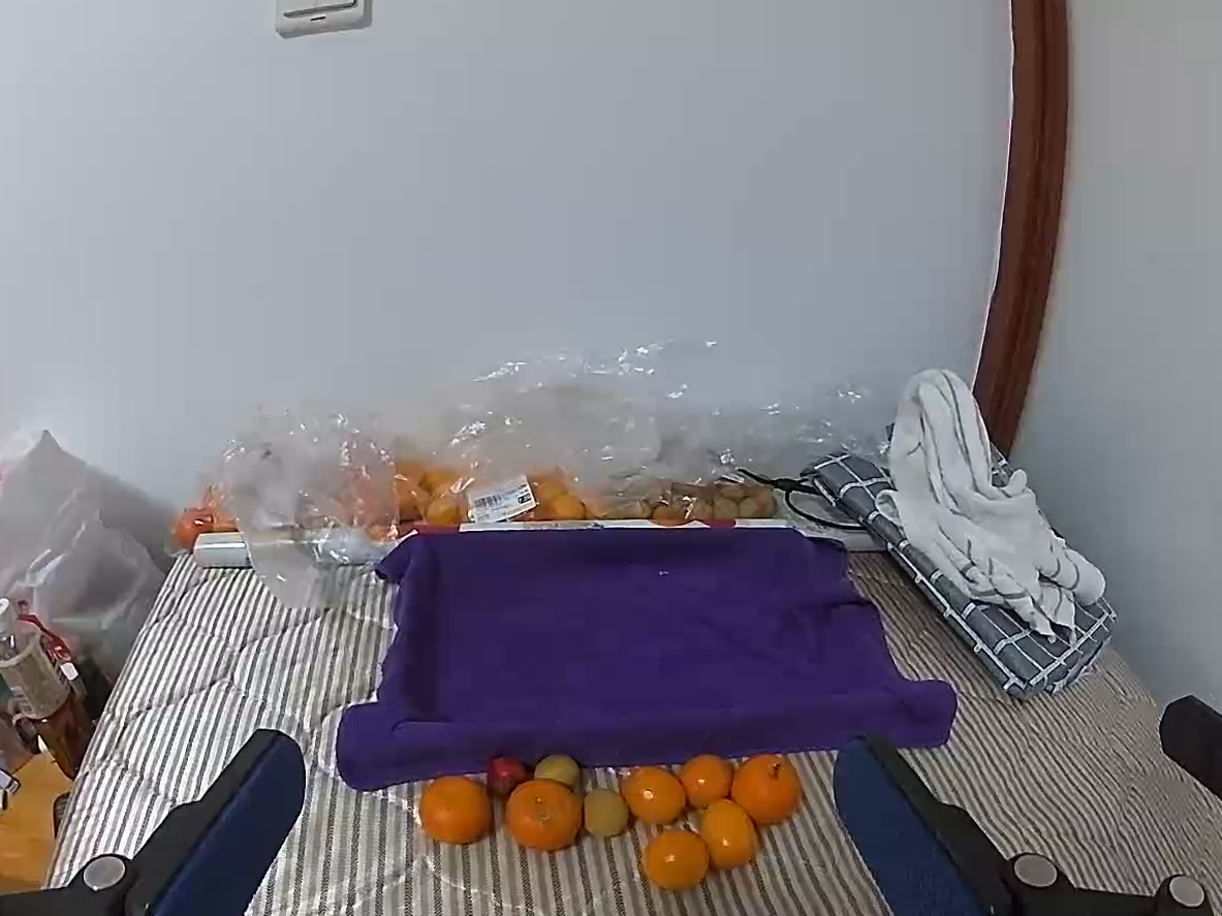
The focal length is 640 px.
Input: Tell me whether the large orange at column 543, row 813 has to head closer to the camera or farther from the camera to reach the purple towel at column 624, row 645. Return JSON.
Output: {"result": "farther"}
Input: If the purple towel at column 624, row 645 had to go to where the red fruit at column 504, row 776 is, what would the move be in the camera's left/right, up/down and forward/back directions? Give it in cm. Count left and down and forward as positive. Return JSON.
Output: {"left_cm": 7.6, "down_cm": 5.9, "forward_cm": -11.5}
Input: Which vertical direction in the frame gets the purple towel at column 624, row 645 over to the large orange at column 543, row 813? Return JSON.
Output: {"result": "down"}
